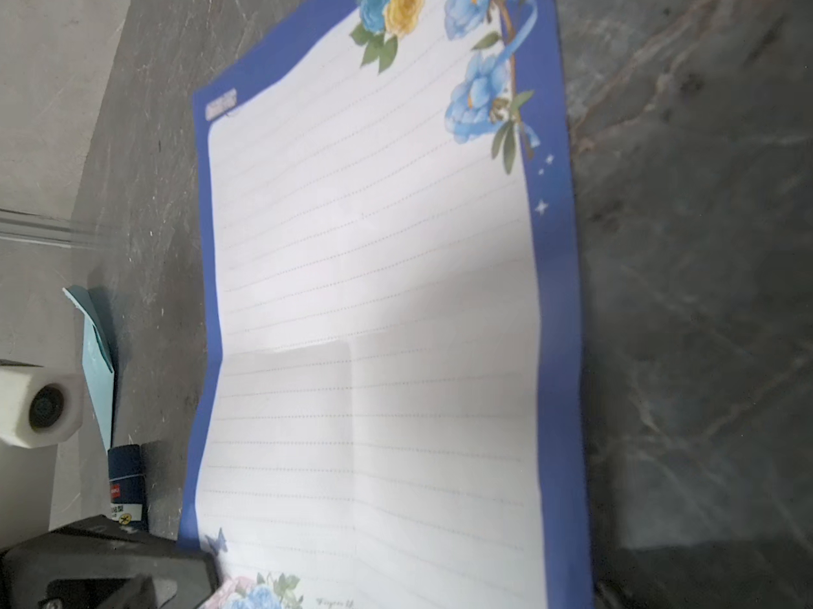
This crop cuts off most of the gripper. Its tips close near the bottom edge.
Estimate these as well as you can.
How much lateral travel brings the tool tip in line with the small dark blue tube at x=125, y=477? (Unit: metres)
left by 0.206 m
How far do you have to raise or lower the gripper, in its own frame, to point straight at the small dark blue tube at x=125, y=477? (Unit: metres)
down by 0.171 m
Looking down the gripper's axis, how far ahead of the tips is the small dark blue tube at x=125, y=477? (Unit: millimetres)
approx. 226 mm
